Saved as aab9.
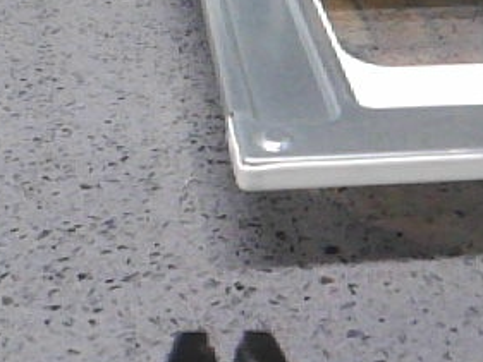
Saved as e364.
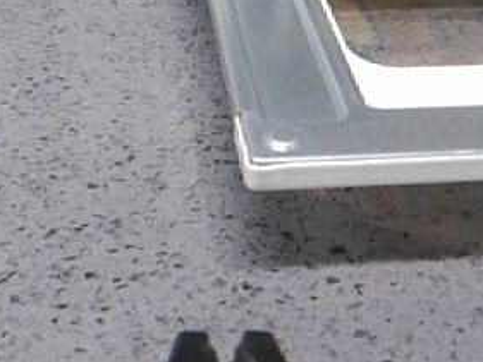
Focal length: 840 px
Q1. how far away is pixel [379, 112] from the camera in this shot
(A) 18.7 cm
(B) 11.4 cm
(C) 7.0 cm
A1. (A) 18.7 cm

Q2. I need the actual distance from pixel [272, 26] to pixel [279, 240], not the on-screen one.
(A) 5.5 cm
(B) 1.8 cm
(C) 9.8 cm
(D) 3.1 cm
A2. (A) 5.5 cm

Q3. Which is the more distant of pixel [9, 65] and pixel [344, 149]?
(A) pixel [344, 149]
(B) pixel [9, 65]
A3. (B) pixel [9, 65]

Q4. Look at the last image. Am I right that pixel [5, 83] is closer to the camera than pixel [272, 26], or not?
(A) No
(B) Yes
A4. (A) No

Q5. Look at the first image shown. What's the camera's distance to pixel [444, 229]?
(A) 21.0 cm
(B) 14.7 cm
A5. (A) 21.0 cm

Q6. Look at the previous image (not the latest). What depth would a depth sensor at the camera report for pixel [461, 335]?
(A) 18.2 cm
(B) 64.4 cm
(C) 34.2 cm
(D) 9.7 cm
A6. (A) 18.2 cm

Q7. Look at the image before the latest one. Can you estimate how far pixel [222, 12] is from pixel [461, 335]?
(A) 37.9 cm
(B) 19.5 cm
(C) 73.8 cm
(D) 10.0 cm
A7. (D) 10.0 cm

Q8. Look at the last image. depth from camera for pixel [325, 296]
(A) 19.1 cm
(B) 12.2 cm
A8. (A) 19.1 cm

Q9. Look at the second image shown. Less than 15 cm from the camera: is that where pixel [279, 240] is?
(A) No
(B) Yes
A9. (A) No

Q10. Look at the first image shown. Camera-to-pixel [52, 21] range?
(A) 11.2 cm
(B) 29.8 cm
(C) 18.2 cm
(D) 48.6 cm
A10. (B) 29.8 cm

